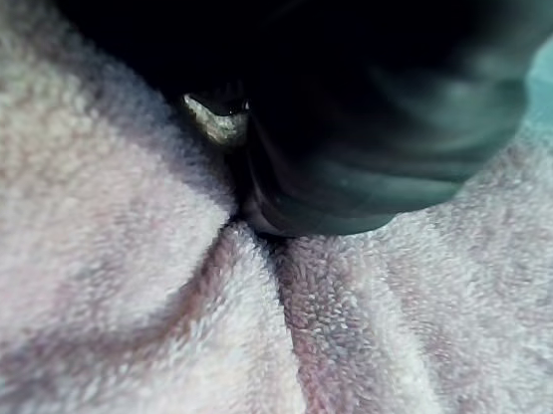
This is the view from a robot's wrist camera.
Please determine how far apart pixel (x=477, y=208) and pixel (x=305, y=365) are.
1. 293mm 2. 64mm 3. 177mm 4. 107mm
2
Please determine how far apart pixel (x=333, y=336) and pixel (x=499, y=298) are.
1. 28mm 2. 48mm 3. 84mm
2
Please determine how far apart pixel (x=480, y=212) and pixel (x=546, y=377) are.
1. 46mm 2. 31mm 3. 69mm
1
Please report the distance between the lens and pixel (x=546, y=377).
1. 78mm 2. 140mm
1
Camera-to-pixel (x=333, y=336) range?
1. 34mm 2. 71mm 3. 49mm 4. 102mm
2
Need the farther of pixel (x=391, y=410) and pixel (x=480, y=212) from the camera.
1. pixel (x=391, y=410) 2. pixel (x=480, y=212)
2
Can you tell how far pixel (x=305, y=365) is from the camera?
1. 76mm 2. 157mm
1
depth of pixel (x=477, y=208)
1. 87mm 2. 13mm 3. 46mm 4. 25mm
1
